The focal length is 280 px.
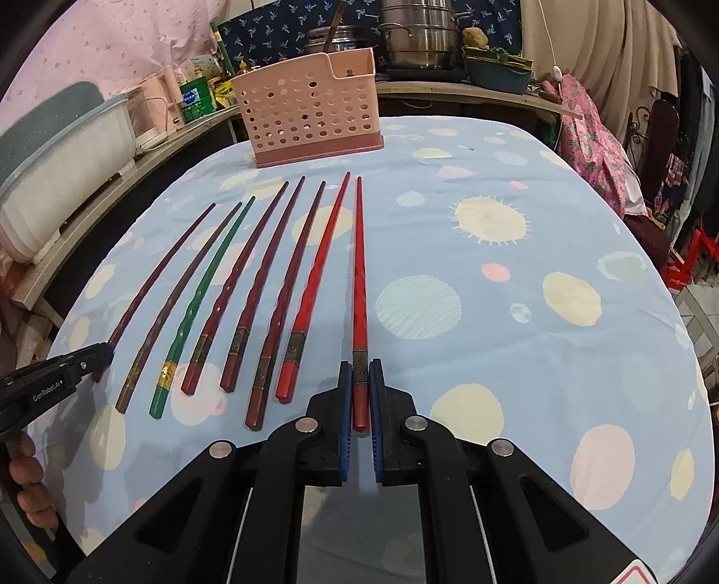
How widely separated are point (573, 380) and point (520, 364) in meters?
0.034

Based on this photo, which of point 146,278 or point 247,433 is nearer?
point 247,433

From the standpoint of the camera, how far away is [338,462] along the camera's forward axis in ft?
0.201

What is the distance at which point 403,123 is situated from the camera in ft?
1.340

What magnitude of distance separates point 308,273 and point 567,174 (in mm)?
333

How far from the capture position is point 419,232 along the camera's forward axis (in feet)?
0.654

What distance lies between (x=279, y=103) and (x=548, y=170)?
1.140 ft

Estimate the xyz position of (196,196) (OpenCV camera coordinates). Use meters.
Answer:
(-0.235, -0.151, 0.325)

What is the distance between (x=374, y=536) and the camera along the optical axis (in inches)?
3.32

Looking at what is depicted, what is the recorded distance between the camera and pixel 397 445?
0.221 feet

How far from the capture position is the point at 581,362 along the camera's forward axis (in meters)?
0.116

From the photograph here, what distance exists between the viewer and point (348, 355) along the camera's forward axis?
14.2cm

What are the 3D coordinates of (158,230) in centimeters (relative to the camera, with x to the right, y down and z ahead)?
(-26.4, -9.3, 28.4)

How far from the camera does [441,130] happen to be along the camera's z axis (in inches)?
14.40

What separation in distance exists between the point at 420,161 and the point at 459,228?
0.134 meters

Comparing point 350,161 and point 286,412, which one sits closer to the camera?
point 286,412

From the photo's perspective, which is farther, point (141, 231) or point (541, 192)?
point (141, 231)

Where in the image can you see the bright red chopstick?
(359,269)
